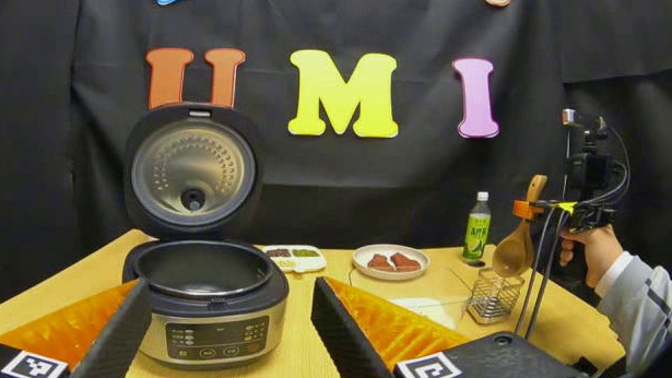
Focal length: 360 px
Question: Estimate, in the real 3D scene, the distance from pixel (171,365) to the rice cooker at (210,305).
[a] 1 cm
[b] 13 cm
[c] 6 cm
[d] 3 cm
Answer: [b] 13 cm

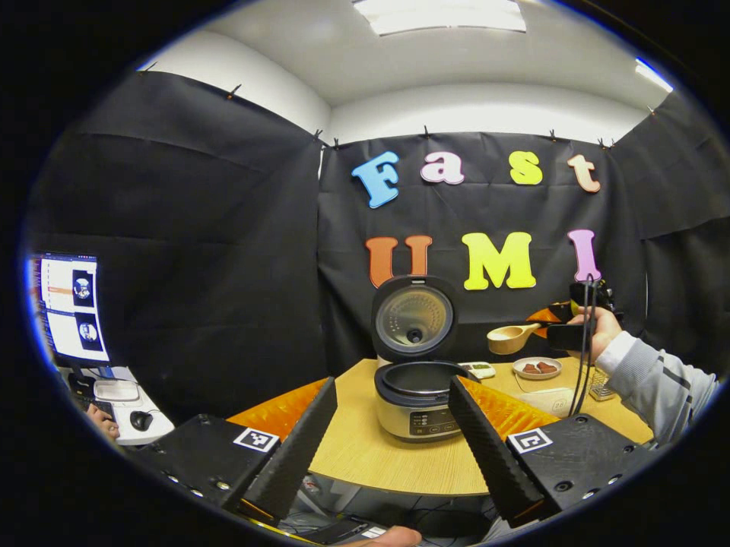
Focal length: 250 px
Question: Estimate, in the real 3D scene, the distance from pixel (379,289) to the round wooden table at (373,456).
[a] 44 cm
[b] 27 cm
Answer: [a] 44 cm

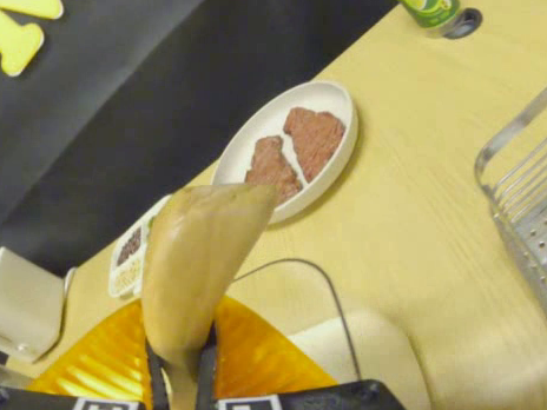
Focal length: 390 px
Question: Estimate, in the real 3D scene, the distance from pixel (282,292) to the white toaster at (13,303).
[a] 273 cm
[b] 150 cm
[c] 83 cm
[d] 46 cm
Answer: [d] 46 cm

